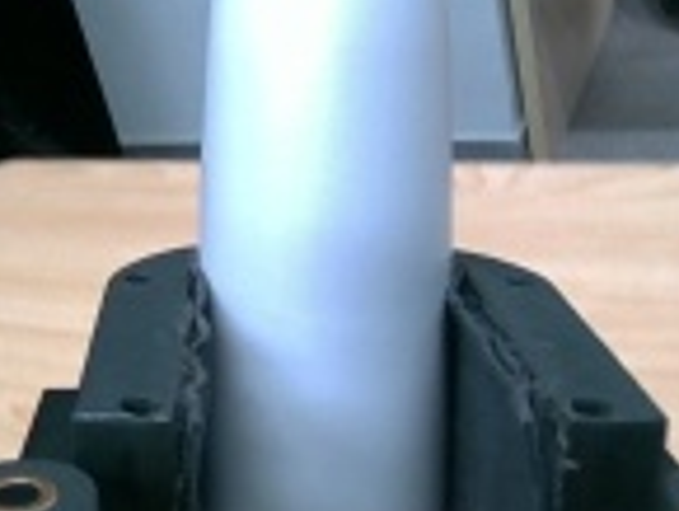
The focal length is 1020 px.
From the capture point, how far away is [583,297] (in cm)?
36.4

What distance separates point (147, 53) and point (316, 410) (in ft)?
4.93

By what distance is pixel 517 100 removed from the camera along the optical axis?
1.47 m

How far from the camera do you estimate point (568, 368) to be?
3.18 inches

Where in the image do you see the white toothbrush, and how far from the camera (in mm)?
[320,293], 89 mm

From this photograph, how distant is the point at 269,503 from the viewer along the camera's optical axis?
9.0 centimetres

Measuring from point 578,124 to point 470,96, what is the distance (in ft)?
0.84

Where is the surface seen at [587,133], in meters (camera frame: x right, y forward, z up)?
(0.377, 1.621, 0.187)

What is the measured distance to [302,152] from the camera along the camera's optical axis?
0.293ft

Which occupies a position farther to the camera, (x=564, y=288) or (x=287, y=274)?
(x=564, y=288)

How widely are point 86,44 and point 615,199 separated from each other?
1.27 m

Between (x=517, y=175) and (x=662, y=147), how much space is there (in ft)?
3.84

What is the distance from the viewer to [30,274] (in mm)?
461

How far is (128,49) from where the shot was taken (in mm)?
1534

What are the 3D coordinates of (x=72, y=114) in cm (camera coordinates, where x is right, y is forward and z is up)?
(-40.0, 149.0, 21.0)

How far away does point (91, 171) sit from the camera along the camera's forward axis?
0.54 meters

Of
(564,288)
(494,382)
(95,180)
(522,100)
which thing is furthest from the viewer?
(522,100)

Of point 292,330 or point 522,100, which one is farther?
point 522,100
